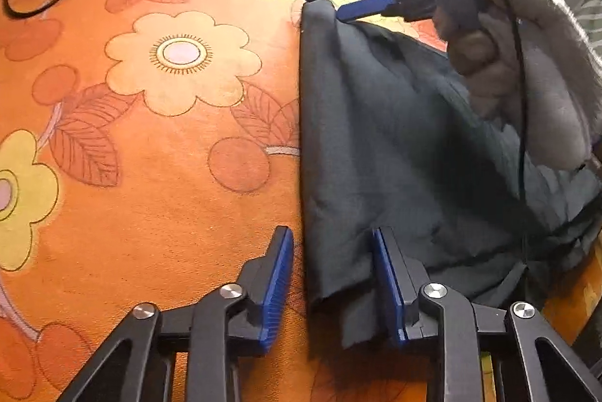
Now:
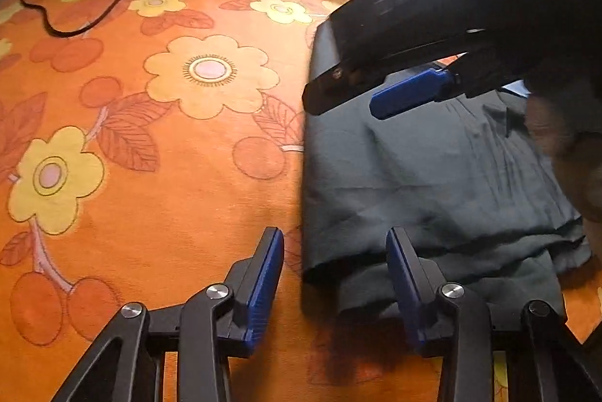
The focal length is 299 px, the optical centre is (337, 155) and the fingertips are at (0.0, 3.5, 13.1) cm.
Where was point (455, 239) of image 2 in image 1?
[456, 253]
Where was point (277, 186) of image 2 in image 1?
[263, 199]
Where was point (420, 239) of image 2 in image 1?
[422, 258]
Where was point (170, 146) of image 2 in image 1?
[134, 153]
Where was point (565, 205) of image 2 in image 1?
[560, 207]
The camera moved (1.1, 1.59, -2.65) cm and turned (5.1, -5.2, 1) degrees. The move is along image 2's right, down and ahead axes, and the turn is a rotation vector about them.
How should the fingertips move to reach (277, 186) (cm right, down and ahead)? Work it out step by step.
Same point in image 1: (263, 199)
Lens distortion: small
Corrected for the turn = (263, 199) rotated by (-5.1, 5.2, -1) degrees = (291, 227)
Parallax in y = 227 − 186 = 41 px
Pixels from centre = 227 − 155 = 72 px
Depth = (focal length × move down − pixels from centre × move ahead) / parallax = (299 × 1.59 − 72 × (-2.65)) / 41 = (475.41 − (-190.8)) / 41 = 666.21 / 41 = 16.2 cm
Right of the camera = (x − centre x) × depth / focal length = (277 − 337) × 16.2 / 299 = -3.3 cm
Down from the camera = (y − centre y) × depth / focal length = (186 − 155) × 16.2 / 299 = 1.7 cm
From the fingertips = (right, down, depth) − fingertips = (-3.3, 1.7, 16.2) − (0.0, 3.5, 13.1) = (-3.3, -1.8, 3.1) cm
Is that point where the fingertips would close? no
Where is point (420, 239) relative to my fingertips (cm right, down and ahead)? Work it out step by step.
Same point in image 1: (422, 258)
Lens distortion: small
Corrected for the turn = (422, 258) rotated by (-5.1, 5.2, -1) degrees = (458, 291)
Parallax in y = 291 − 239 = 52 px
Pixels from centre = 291 − 155 = 136 px
Depth = (focal length × move down − pixels from centre × move ahead) / parallax = (299 × 1.59 − 136 × (-2.65)) / 52 = (475.41 − (-360.4)) / 52 = 835.81 / 52 = 16.1 cm
Right of the camera ≈ 4.7 cm
Down from the camera ≈ 4.8 cm
From the fingertips = (right, down, depth) − fingertips = (4.7, 4.8, 16.1) − (0.0, 3.5, 13.1) = (4.7, 1.3, 3.0) cm
Is that point where the fingertips would close? no
